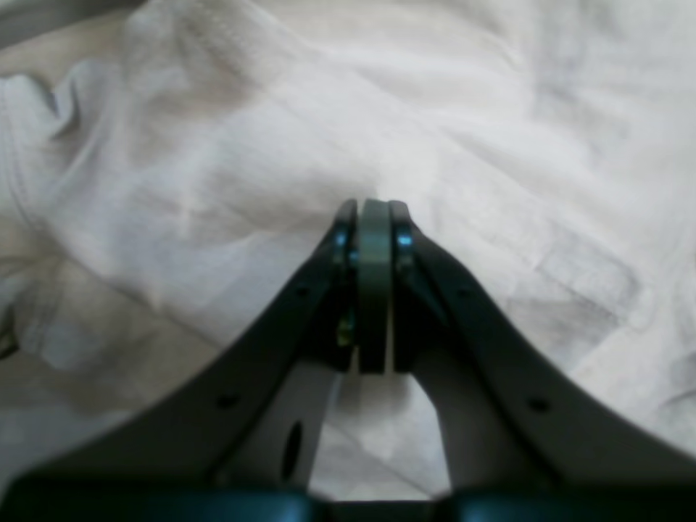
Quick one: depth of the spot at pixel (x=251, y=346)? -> 69 millimeters
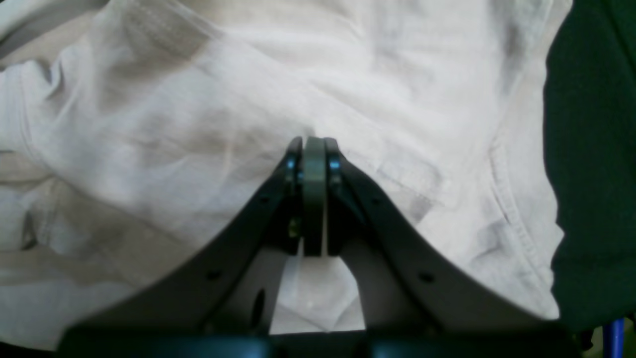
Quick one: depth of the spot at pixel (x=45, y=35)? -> 119 millimeters
